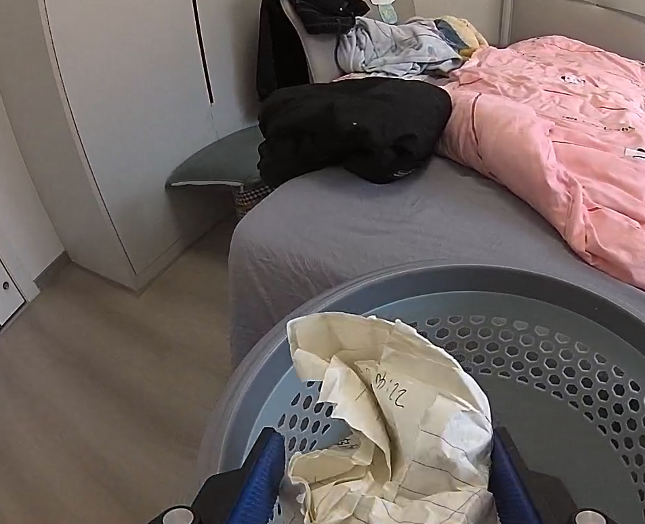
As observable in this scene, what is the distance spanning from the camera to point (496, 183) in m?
0.628

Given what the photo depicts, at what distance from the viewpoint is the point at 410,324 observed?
0.249 metres

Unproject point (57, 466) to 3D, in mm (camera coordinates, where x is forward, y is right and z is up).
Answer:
(855, -740, -490)

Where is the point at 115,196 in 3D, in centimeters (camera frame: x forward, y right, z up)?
(117.0, -63.8, 22.5)

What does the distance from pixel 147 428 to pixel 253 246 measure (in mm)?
627

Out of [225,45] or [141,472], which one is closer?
[141,472]

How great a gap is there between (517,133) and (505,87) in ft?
1.892

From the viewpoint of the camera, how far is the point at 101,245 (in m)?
1.301

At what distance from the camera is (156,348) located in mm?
1127

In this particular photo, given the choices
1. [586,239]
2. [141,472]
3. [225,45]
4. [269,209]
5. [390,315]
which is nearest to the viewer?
[390,315]

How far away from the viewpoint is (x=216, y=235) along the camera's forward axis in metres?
1.524

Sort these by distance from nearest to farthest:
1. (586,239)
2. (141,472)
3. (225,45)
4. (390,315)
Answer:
(390,315)
(586,239)
(141,472)
(225,45)

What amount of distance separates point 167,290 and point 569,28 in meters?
2.139

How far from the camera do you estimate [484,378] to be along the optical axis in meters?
0.269

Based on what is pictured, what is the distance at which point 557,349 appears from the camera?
0.233 m

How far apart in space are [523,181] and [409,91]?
252 mm

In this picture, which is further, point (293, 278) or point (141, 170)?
point (141, 170)

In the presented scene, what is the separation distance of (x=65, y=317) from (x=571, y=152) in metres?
1.580

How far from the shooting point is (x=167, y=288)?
4.370 ft

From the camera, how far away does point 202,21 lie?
1.215 meters

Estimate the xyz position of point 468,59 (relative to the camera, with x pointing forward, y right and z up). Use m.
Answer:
(1.260, 0.463, 0.720)

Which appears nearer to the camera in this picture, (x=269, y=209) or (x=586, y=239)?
(x=586, y=239)

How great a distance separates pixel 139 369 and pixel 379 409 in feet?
3.730
